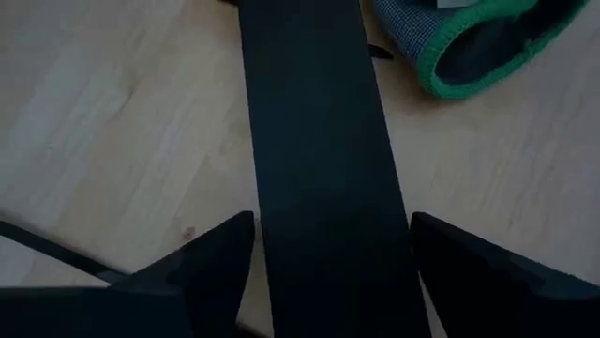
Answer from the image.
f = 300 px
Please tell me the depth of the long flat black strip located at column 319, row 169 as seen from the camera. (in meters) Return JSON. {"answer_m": 0.107}
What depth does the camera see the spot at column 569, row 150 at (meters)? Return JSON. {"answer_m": 0.130}
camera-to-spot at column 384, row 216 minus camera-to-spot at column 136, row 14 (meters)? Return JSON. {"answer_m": -0.050}
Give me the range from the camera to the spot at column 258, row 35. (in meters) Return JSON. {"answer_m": 0.122}
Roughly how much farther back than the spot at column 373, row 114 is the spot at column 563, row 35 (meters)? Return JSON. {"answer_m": 0.031}
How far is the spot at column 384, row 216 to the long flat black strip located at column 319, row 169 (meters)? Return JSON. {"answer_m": 0.027}
